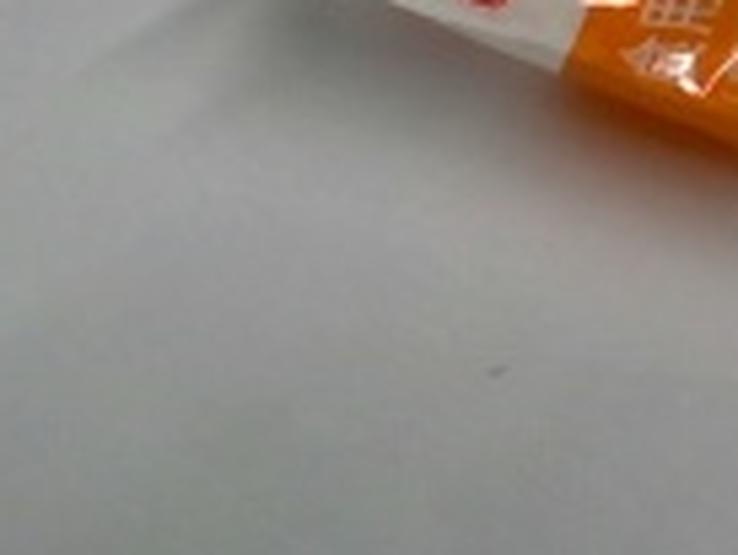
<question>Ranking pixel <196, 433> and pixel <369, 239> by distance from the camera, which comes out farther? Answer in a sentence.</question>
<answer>Comparing pixel <369, 239> and pixel <196, 433>, the more distant object is pixel <369, 239>.</answer>
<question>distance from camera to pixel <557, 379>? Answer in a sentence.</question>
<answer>Pixel <557, 379> has a depth from the camera of 17.1 cm.</answer>
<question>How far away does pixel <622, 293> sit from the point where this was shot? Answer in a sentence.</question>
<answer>The depth of pixel <622, 293> is 18.3 cm.</answer>
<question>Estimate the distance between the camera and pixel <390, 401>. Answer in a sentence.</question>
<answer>The z-distance from the camera to pixel <390, 401> is 16.6 cm.</answer>
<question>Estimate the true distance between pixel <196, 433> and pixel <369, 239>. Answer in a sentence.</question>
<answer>Going straight from pixel <196, 433> to pixel <369, 239> covers 4.4 cm.</answer>
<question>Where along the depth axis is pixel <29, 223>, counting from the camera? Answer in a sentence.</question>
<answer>From the look of it, pixel <29, 223> is 18.1 cm from the camera.</answer>
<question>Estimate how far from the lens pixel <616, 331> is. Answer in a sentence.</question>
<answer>Along the camera's viewing axis, pixel <616, 331> is 17.8 cm out.</answer>
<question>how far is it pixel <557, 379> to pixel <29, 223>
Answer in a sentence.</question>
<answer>The distance from pixel <557, 379> to pixel <29, 223> is 8.4 cm.</answer>
